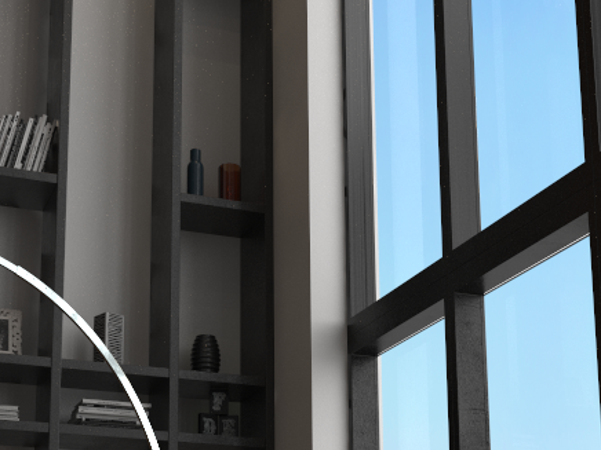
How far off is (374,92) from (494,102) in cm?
107

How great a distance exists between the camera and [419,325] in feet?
15.2

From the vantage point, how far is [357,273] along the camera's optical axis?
16.9 feet

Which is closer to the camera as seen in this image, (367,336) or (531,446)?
(531,446)

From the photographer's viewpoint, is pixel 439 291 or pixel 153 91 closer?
pixel 439 291

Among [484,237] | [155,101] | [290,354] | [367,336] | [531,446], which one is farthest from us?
[155,101]

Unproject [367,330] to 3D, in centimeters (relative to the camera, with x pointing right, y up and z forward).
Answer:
(27, -43, 489)

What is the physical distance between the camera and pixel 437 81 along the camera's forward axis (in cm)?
463

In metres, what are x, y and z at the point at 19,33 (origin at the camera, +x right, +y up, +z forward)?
(-1.31, 0.87, 5.83)

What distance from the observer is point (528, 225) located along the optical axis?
3.89 meters

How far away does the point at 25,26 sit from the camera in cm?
585

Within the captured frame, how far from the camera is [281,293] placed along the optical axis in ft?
17.7

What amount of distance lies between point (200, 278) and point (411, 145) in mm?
1306

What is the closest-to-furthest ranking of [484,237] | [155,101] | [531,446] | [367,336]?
1. [531,446]
2. [484,237]
3. [367,336]
4. [155,101]

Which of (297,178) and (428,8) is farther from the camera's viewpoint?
(297,178)

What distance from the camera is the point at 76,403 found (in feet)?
17.4

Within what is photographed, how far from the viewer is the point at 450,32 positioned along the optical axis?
4.65 metres

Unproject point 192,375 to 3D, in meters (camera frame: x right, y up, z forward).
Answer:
(-0.47, -0.65, 5.20)

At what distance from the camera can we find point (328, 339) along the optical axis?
5031 millimetres

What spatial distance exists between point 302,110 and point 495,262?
166 cm

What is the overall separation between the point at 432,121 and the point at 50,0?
2117mm

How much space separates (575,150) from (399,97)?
1.39 meters

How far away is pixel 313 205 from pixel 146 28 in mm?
1469
